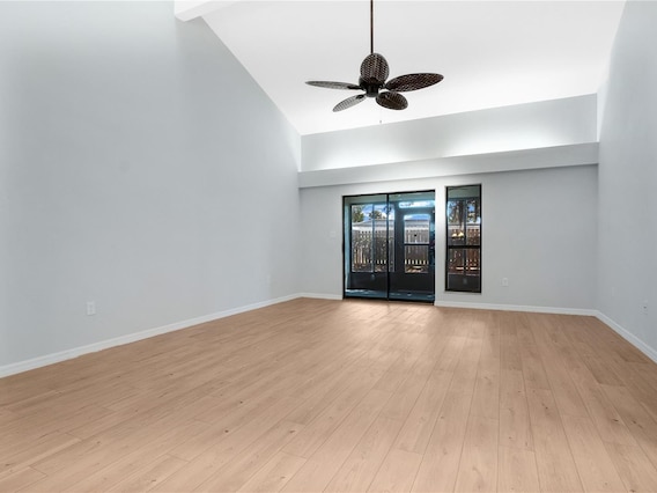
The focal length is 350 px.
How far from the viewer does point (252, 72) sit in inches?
240

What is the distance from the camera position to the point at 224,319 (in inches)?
208

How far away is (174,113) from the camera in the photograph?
468cm

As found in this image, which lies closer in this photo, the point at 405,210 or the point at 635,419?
the point at 635,419

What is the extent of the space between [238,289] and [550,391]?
451 centimetres

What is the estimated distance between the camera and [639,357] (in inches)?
134

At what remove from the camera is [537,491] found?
1.52 m

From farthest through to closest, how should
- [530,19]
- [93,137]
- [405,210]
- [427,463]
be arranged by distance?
[405,210] > [530,19] > [93,137] > [427,463]

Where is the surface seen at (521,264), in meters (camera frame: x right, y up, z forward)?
(3.23, -0.30, 5.86)

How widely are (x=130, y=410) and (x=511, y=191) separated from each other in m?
6.03

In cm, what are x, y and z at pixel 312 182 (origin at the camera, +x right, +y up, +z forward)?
(-33, 135, 740)

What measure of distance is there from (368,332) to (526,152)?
3.91 metres

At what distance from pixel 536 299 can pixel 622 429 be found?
13.5ft

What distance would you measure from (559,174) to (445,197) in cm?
177

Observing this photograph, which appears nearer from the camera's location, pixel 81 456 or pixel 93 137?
pixel 81 456

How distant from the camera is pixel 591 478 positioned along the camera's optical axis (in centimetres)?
160

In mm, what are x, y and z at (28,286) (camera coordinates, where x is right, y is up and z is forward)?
(-2726, -362, 3230)

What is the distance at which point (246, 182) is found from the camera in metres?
6.02

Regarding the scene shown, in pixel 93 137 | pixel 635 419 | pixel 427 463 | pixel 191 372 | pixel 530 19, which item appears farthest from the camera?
pixel 530 19

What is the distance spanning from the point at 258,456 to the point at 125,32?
15.2 feet

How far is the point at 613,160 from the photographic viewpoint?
454 centimetres

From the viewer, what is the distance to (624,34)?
413 cm

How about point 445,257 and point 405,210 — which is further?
point 405,210
